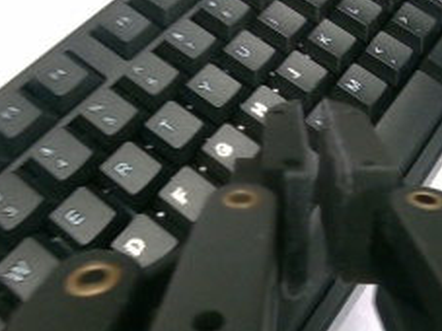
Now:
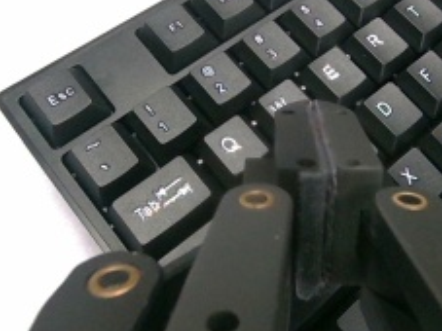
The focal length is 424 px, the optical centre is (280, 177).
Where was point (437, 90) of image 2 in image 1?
[191, 211]
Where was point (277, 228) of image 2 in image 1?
on the gripper
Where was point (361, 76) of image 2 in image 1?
[108, 215]
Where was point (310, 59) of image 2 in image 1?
[60, 203]
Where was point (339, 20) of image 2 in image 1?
[84, 155]
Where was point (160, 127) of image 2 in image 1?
out of view
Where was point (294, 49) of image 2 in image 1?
[35, 201]
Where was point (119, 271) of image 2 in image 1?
on the gripper
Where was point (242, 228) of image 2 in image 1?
on the gripper
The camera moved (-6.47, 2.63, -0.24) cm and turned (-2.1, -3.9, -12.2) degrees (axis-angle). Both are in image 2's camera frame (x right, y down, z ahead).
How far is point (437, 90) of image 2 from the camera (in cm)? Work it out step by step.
In image 1: (191, 211)
Lens distortion: small
Corrected for the turn = (191, 211) rotated by (2.1, 3.9, 12.2) degrees = (217, 179)
Parallax in x = 217 - 437 = -220 px
Pixels from centre = 217 - 280 = -63 px
Depth = (focal length * move right - pixels from centre * move ahead) / parallax = (424 * (-6.47) - (-63) * (-0.24)) / (-220) = (-2743.28 - 15.12) / (-220) = -2758.4 / (-220) = 12.5 cm
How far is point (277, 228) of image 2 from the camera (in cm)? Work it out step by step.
In image 1: it moves with the camera, so can't triangulate
Estimated depth ≈ 7.0 cm
